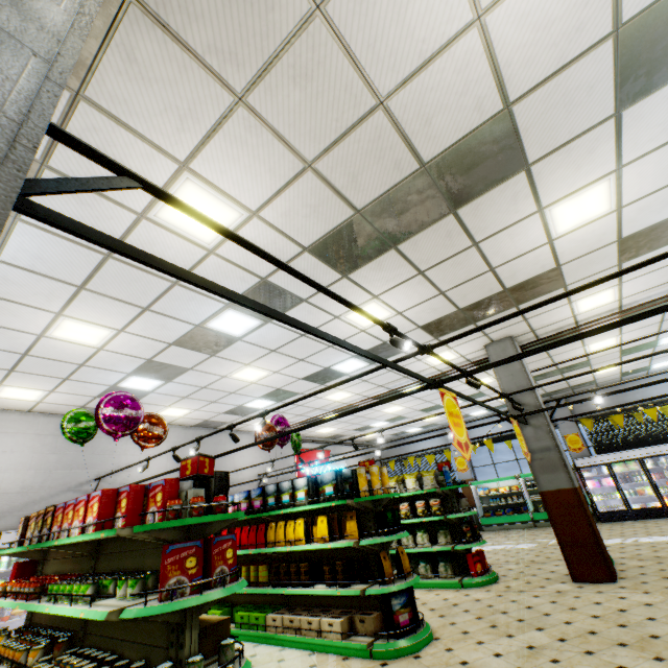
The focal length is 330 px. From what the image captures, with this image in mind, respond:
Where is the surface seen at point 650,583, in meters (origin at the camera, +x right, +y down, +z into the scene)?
(5.35, 4.22, 5.64)

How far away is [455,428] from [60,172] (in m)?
4.78

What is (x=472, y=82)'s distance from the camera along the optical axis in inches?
117

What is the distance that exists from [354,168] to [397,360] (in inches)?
89.1

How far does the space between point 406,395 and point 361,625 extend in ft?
12.2

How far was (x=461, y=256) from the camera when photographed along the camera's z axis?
5184 millimetres

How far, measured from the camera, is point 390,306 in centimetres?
624

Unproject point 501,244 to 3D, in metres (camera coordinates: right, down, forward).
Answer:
(2.54, -1.35, 5.06)

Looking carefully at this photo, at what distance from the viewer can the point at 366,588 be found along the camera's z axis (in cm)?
492

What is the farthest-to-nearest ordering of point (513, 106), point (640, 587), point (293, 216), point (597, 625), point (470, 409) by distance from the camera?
point (470, 409), point (640, 587), point (597, 625), point (293, 216), point (513, 106)

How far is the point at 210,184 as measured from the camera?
11.6 feet

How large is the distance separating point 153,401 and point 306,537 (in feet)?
18.7

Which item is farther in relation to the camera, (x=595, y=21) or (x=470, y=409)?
(x=470, y=409)

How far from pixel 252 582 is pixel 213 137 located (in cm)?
705

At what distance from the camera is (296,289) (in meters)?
5.38

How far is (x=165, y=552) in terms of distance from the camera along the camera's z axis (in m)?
2.86

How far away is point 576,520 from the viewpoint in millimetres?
6508

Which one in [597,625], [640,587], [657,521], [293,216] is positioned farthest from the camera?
[657,521]

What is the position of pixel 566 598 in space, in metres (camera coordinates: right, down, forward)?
(3.86, 4.40, 5.56)

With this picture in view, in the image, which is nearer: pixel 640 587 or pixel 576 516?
pixel 640 587

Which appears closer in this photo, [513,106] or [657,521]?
[513,106]

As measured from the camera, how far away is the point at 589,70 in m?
3.02

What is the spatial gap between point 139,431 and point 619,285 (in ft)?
30.5
